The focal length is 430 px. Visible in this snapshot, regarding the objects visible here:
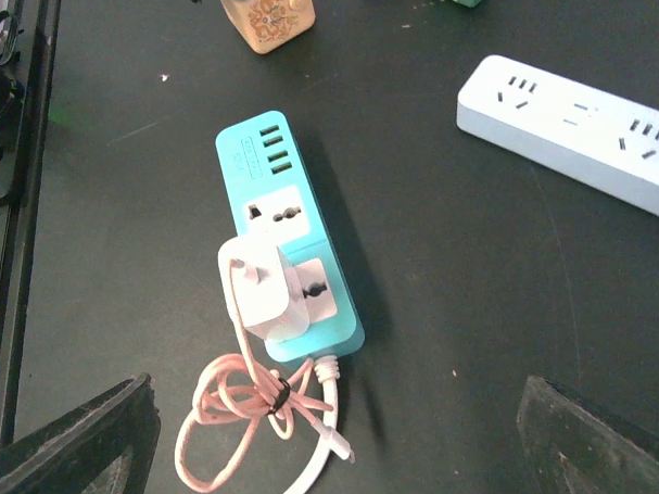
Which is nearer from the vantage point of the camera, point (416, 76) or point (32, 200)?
point (416, 76)

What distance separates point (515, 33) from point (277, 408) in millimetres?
299

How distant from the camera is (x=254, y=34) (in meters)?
0.323

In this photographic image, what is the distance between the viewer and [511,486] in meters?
0.197

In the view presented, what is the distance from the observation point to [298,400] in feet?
0.602

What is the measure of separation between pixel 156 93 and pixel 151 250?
14.4 cm

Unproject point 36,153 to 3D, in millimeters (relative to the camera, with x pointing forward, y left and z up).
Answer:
(348, 243, 77)

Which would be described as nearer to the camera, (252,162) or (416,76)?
(252,162)

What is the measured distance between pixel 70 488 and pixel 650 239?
274 mm

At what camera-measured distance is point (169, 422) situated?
0.240 m

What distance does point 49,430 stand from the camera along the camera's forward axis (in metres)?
0.067

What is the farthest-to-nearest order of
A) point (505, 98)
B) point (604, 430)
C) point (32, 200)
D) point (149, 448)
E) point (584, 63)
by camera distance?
point (32, 200), point (584, 63), point (505, 98), point (149, 448), point (604, 430)

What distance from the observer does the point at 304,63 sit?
0.331 meters

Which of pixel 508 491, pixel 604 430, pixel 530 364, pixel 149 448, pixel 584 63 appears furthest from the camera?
pixel 584 63

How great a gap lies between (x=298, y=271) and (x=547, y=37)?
24.2 centimetres

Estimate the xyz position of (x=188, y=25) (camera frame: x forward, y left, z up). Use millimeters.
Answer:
(378, 126, 197)

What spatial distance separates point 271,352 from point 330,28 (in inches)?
10.32

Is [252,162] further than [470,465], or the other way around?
[252,162]

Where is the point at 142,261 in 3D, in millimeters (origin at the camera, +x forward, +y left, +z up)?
(287, 127, -10)

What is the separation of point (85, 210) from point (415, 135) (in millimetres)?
247

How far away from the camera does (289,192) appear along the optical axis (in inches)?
9.87

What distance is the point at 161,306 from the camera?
0.887ft

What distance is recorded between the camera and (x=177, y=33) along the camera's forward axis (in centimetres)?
37.6
